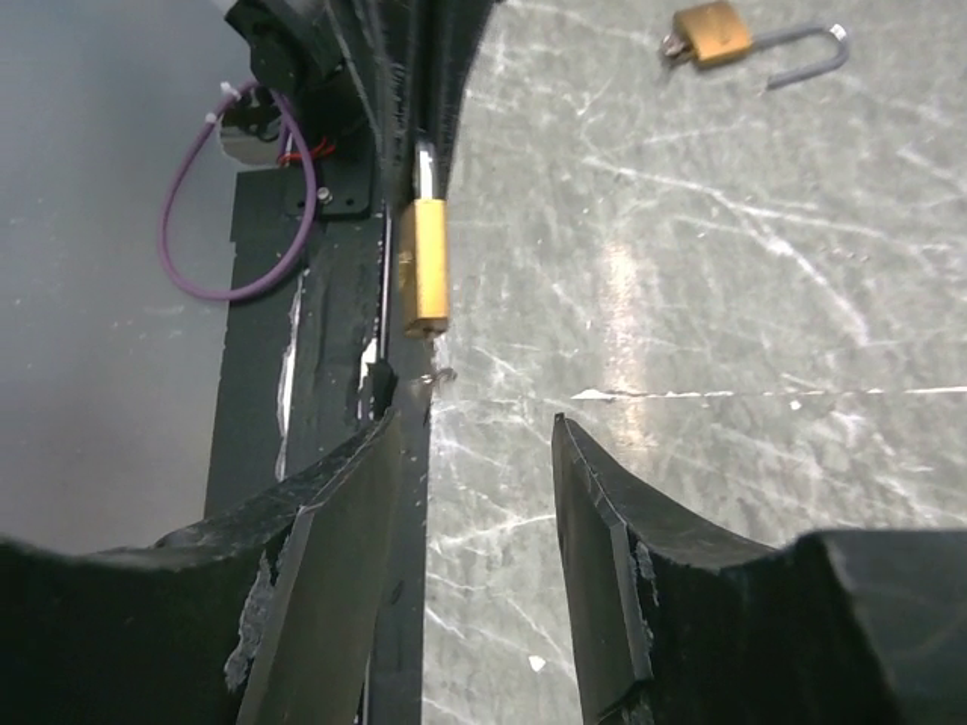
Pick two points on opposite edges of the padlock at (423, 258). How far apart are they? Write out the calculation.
True size ≈ 5.5 cm
Edge pixels: (423, 142), (423, 337)
Apparent size = 337 − 142 = 195 px
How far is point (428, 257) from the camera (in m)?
0.15
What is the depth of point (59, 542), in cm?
41.4
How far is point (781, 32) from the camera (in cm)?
50.2
